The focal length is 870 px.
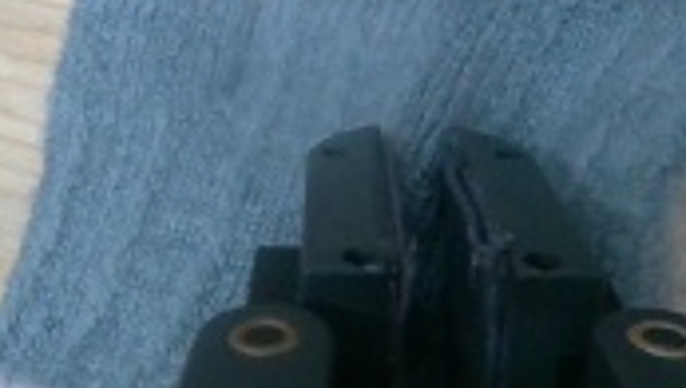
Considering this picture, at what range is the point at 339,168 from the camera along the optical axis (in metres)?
0.09

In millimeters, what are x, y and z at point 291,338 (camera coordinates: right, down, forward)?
(-4, 12, 70)

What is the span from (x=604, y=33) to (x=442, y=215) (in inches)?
1.07

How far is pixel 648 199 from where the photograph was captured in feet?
0.30

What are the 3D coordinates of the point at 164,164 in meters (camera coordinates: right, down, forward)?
(-0.022, -0.004, 0.106)

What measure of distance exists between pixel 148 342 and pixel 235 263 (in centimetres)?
1.4

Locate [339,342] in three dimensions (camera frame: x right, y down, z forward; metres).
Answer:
(0.000, 0.013, 0.076)

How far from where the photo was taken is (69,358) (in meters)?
0.10

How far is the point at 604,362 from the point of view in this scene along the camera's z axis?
2.69 inches

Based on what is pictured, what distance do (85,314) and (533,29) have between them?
0.202 feet

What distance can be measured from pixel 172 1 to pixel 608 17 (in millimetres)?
57

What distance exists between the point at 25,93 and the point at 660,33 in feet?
0.34

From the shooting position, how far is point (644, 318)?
7.3 centimetres

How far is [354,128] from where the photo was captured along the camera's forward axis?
0.333 ft

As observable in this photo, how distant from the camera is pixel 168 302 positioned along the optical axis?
0.10 metres

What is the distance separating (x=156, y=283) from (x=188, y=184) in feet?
0.04

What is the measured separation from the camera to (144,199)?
104 millimetres

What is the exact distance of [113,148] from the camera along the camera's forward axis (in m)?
0.11
